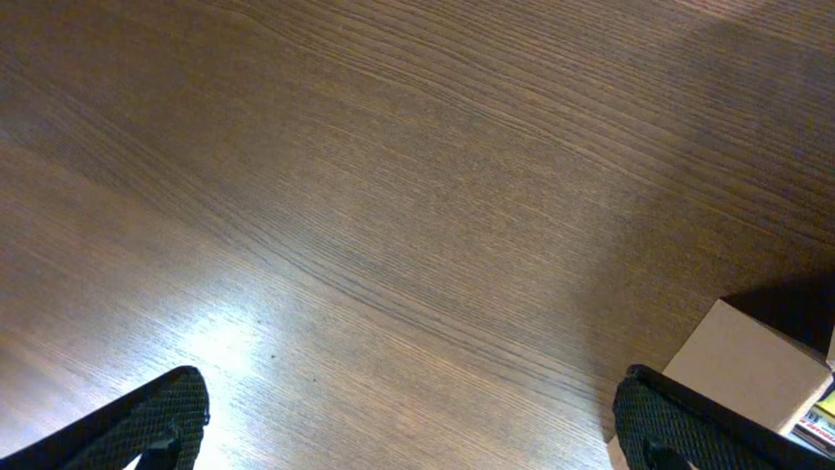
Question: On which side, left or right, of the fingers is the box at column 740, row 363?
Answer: Right.

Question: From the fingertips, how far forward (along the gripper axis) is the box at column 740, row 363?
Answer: About 0.105 m.

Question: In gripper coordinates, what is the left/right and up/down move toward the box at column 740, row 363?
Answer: 0.176 m to the right, 0.091 m down.

